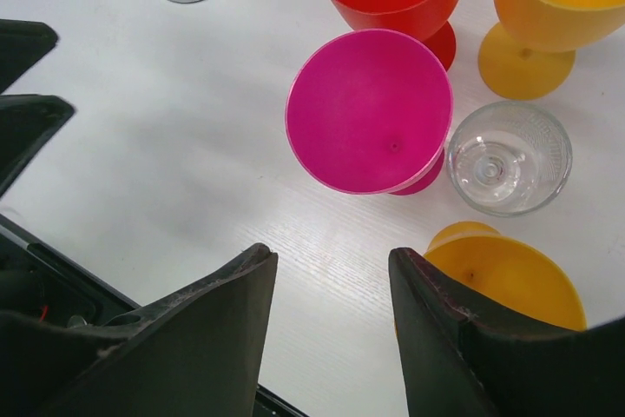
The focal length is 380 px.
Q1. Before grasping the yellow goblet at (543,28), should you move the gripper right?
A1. Yes.

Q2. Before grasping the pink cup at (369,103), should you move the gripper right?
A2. Yes.

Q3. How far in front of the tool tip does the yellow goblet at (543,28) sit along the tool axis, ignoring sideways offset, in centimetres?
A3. 10.7 cm.

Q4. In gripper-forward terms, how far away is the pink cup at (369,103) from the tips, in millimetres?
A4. 126 mm.

